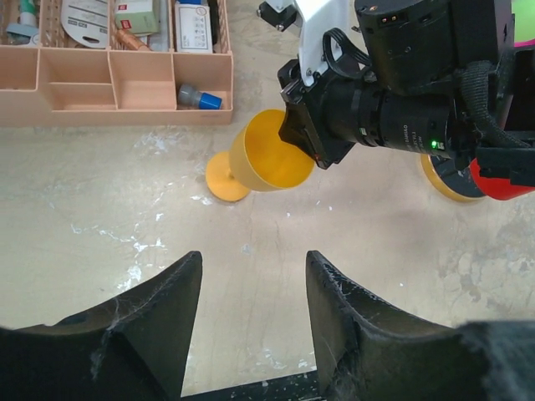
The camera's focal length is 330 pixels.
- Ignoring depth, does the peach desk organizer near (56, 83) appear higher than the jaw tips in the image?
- yes
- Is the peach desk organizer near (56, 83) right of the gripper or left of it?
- left
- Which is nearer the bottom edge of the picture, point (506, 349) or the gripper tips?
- point (506, 349)
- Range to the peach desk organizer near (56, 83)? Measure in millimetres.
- ~421 mm
